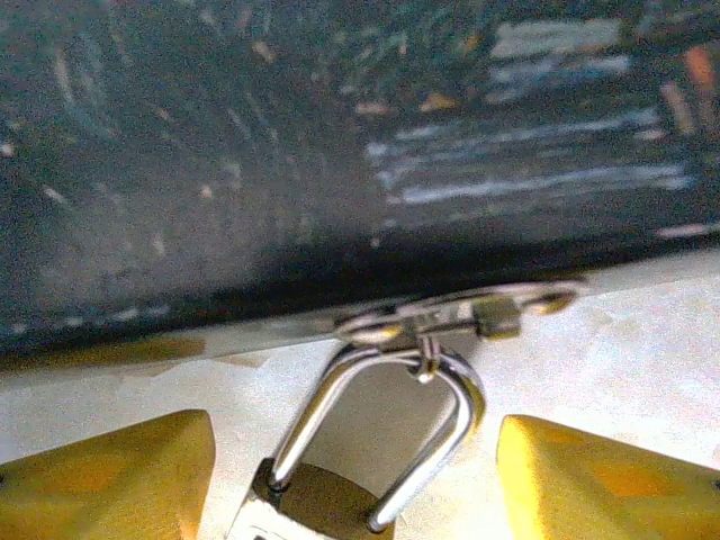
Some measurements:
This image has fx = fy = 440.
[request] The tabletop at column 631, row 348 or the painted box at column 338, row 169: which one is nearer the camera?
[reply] The painted box.
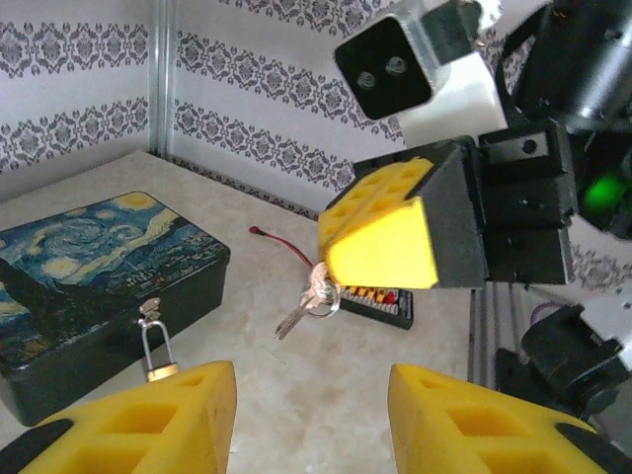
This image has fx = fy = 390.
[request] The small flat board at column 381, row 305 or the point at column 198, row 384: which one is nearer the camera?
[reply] The point at column 198, row 384.
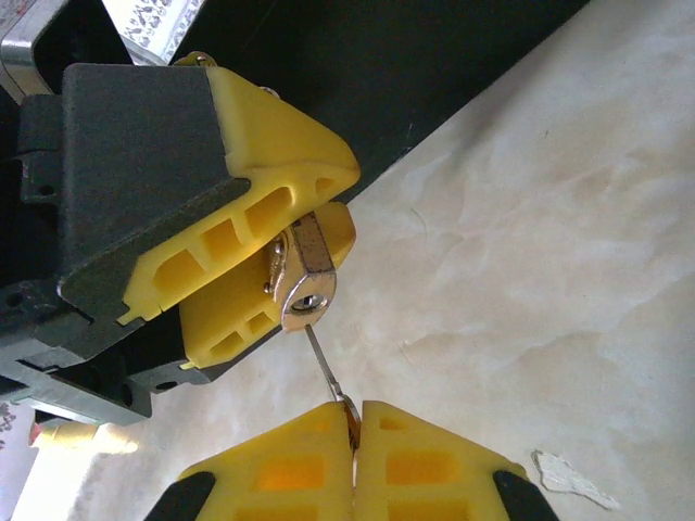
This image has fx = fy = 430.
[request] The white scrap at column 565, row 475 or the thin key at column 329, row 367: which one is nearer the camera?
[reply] The white scrap.
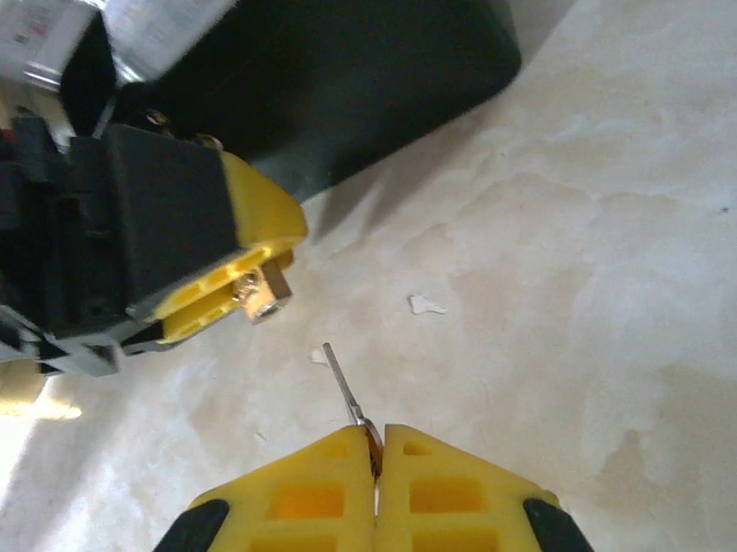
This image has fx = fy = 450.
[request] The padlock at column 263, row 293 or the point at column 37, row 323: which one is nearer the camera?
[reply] The point at column 37, row 323.
